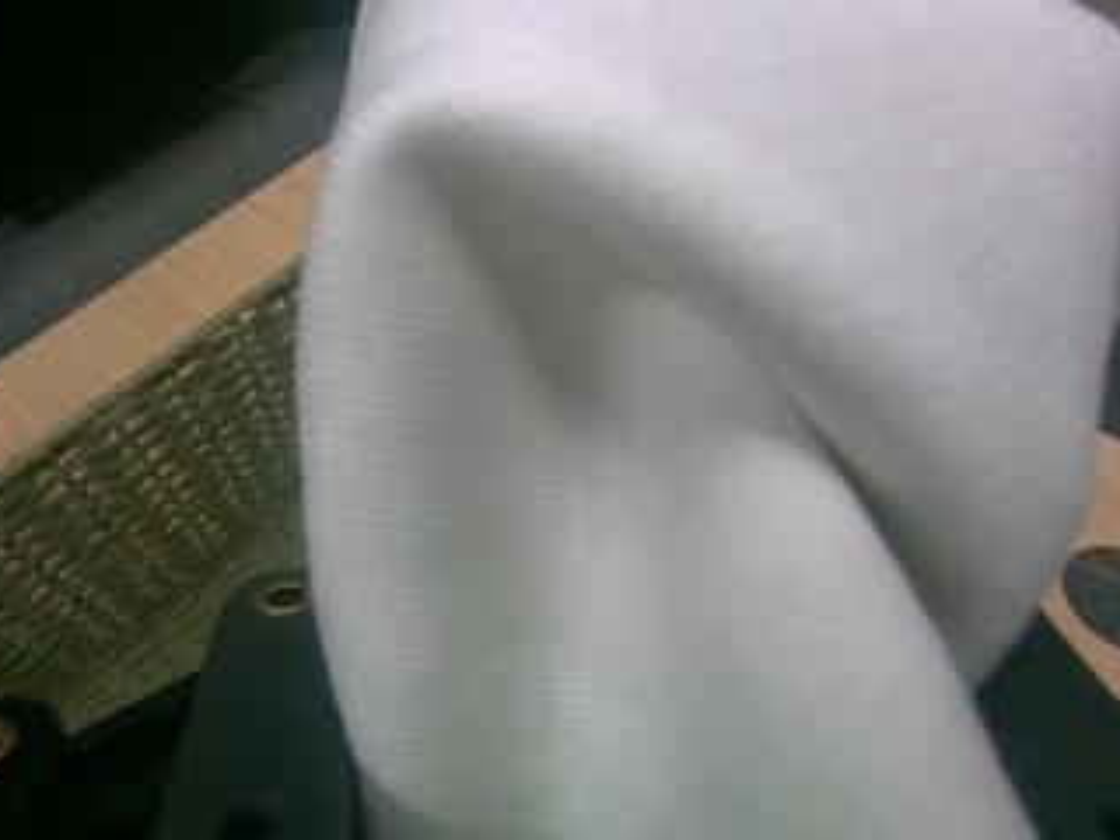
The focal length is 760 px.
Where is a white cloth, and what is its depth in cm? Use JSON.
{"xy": [736, 243], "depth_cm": 5.3}
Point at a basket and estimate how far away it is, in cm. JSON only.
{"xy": [43, 603], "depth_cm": 29.1}
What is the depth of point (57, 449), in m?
0.266
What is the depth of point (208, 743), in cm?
6.3
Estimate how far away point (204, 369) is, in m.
0.297
